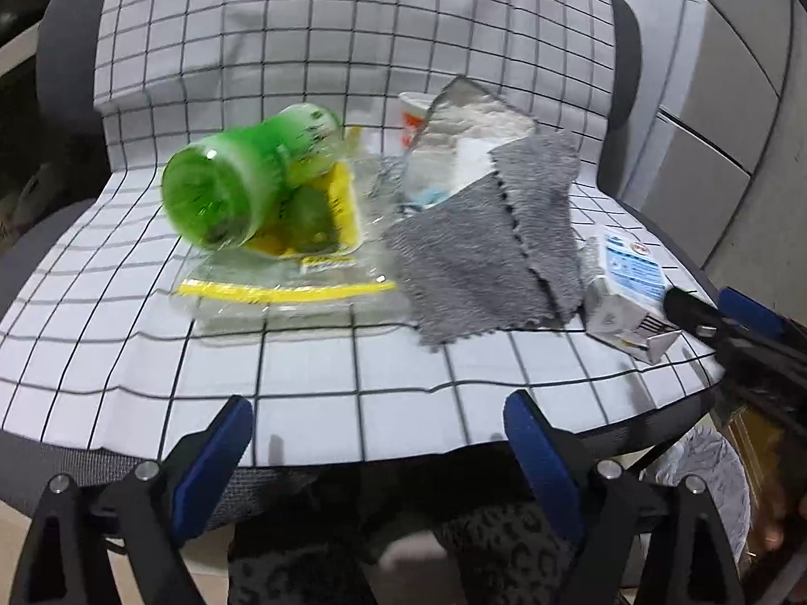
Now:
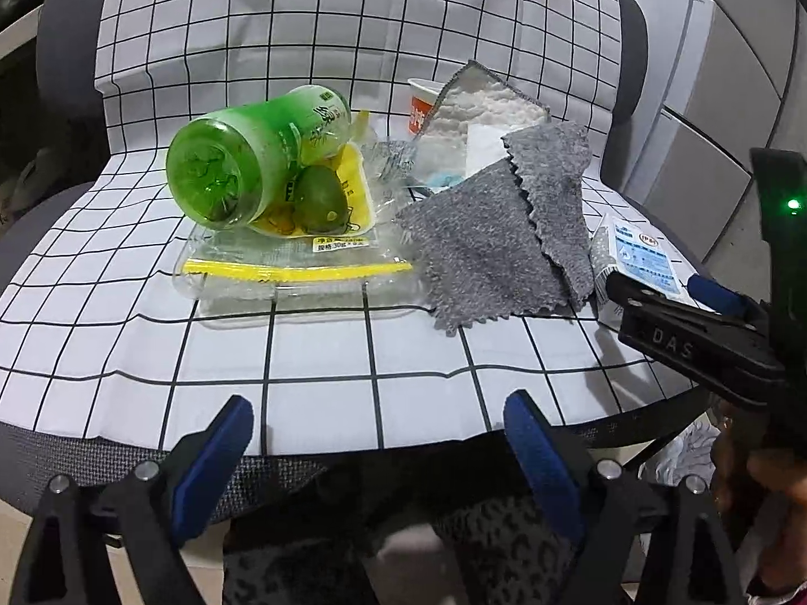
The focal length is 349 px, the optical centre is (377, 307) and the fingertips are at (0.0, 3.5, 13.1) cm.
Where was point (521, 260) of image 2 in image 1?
[506, 275]
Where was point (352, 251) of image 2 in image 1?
[339, 270]
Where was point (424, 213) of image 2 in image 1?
[409, 232]
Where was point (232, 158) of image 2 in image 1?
[221, 184]
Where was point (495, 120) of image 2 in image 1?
[484, 133]
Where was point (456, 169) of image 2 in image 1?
[446, 184]
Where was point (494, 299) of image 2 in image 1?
[479, 315]
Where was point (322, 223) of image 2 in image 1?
[311, 243]
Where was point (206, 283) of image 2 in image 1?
[202, 304]
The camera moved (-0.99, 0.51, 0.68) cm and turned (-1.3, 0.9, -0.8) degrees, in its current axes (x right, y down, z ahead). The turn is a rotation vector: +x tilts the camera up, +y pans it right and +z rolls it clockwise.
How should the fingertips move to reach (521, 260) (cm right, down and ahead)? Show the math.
Match in image 1: (506, 275)
Lens distortion: too large to triangulate
Estimated depth ≈ 18.4 cm
Right of the camera ≈ 8.1 cm
Down from the camera ≈ -2.7 cm
From the fingertips = (right, down, depth) − fingertips = (8.1, -2.7, 18.4) − (0.0, 3.5, 13.1) = (8.1, -6.2, 5.3) cm
Between the fingers? no
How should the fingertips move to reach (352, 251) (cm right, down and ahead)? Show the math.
Match in image 1: (339, 270)
Lens distortion: small
With the camera's turn undone = (339, 270) rotated by (1.3, -0.9, 0.8) degrees = (334, 261)
Shift in x = 334 − 352 = -18 px
Pixels from centre = 334 − 377 = -43 px
Depth = (focal length × move right − pixels from centre × move ahead) ÷ shift = (349 × (-0.99) − (-43) × 0.68) ÷ (-18) = (-345.51 − (-29.24)) ÷ (-18) = -316.27 ÷ (-18) = 17.6 cm
Right of the camera = (x − centre x) × depth ÷ focal length = (352 − 377) × 17.6 ÷ 349 = -1.3 cm
Down from the camera = (y − centre y) × depth ÷ focal length = (251 − 307) × 17.6 ÷ 349 = -2.8 cm
From the fingertips = (right, down, depth) − fingertips = (-1.3, -2.8, 17.6) − (0.0, 3.5, 13.1) = (-1.3, -6.3, 4.5) cm
Between the fingers? no
